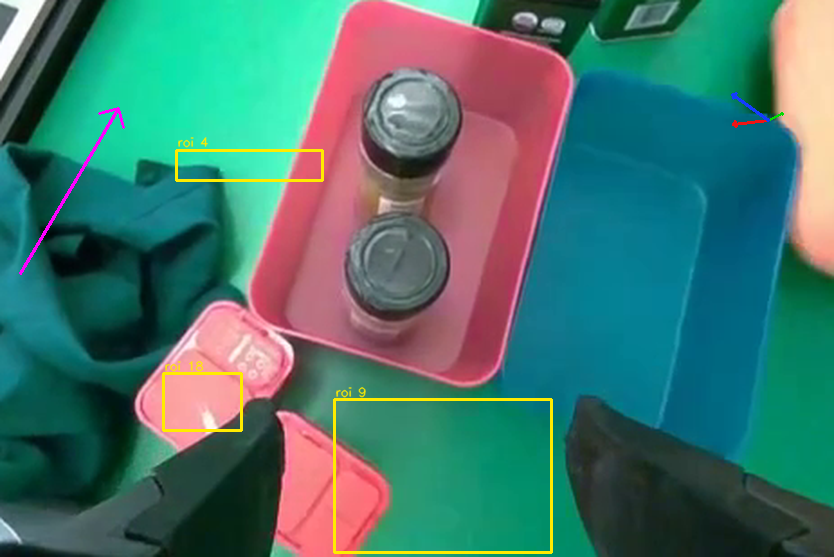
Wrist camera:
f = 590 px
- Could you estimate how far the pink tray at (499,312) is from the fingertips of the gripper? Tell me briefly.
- Estimated at 20.2 centimetres.
